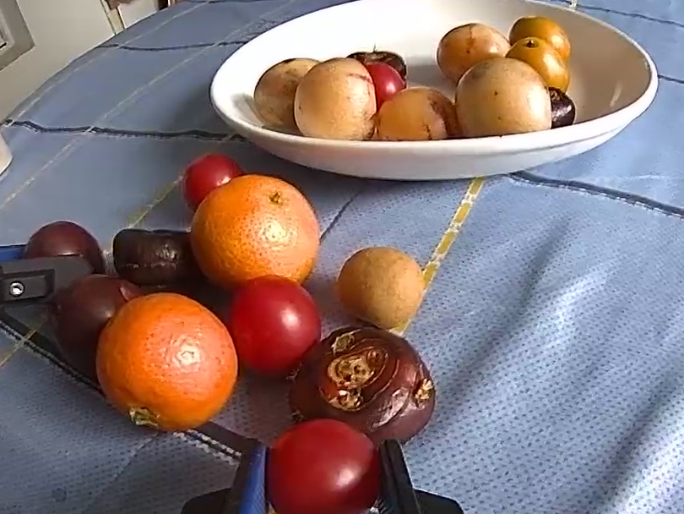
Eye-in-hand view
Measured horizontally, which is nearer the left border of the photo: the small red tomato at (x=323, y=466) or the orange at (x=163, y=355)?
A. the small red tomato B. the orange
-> B
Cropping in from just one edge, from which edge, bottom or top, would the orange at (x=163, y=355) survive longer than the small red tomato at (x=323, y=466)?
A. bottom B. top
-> A
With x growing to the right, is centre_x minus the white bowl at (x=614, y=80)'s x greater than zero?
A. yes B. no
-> B
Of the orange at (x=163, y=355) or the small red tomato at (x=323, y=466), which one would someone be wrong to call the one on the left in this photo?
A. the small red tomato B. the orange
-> A
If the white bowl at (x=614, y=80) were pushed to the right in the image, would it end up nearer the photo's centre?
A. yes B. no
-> B
